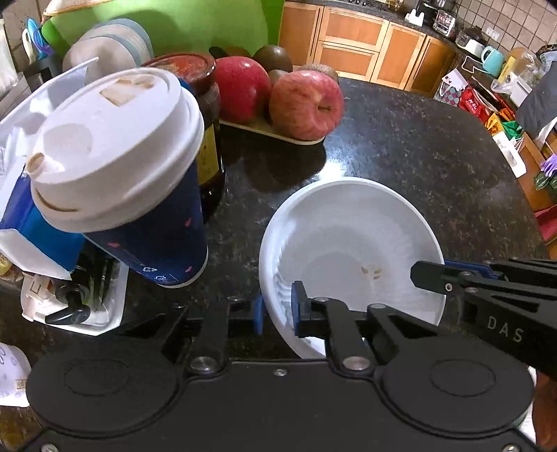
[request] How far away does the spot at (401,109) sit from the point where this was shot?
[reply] 37.5 cm
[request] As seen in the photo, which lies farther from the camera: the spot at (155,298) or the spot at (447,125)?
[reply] the spot at (447,125)
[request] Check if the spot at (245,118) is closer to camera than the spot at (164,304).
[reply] no
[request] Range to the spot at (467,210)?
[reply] 28.0 cm
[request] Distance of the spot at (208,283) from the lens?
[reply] 20.8 cm
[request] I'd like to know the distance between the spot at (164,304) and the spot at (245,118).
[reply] 21.3 cm
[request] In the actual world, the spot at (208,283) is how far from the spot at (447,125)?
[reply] 46.7 cm
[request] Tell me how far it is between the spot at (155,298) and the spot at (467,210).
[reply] 37.2 cm
